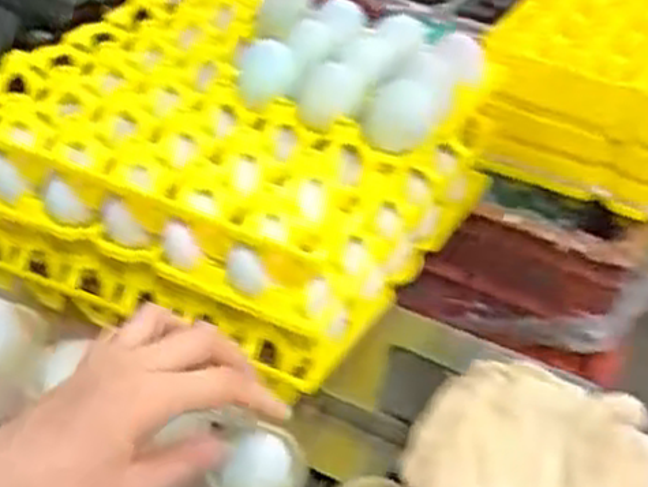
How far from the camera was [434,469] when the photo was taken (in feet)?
1.65

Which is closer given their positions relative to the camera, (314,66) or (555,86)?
(314,66)

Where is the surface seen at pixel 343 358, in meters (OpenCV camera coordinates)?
(0.012, 0.074, 0.659)

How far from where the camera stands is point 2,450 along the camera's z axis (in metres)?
0.43

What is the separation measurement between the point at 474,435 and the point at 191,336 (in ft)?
0.50

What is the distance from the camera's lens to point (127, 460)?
43.5 centimetres

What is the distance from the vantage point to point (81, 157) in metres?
0.64

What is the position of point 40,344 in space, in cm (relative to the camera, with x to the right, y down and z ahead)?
(-17.7, 6.3, 63.3)

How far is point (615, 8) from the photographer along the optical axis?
823mm

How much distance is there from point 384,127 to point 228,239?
0.486ft

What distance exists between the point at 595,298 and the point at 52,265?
1.340 feet

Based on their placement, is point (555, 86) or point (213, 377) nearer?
point (213, 377)

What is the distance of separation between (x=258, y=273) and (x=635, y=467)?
0.24m

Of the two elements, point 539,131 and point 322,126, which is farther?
point 539,131

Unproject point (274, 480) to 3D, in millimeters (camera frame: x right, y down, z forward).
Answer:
(-27, 132, 562)

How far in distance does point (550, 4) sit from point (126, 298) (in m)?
0.42

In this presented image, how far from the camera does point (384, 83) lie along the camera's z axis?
2.199 ft

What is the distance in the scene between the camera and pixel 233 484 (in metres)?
0.55

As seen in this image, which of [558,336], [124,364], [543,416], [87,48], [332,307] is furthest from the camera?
[558,336]

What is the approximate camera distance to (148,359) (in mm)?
492

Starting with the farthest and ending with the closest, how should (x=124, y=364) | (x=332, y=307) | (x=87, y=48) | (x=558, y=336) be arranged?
(x=558, y=336) → (x=87, y=48) → (x=332, y=307) → (x=124, y=364)

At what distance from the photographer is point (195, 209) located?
0.60m

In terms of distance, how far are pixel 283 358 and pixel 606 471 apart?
0.718 feet
